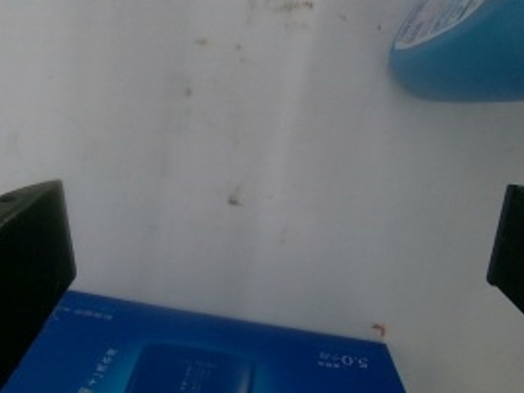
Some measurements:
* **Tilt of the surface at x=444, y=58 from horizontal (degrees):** 86
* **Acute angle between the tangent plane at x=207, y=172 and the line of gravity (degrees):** 90
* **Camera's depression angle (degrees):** 75
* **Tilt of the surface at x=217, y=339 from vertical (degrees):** 2
